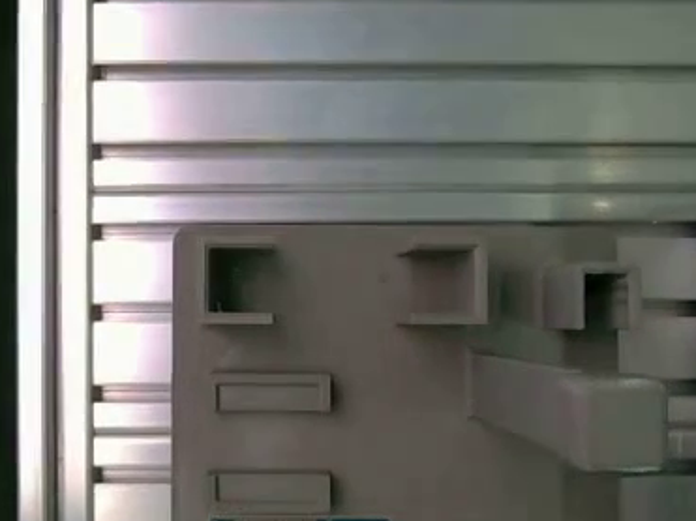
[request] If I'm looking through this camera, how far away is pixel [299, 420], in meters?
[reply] Looks like 0.356 meters.
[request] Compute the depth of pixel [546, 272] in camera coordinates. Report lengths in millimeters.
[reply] Estimated at 368 millimeters.
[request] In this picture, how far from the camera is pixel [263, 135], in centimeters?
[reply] 37.1 centimeters.
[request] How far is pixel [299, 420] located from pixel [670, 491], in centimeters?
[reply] Around 19.1 centimeters, point to point.
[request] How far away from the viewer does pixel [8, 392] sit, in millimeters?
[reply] Depth: 1156 millimeters.
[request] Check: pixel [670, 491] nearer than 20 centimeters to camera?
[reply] no
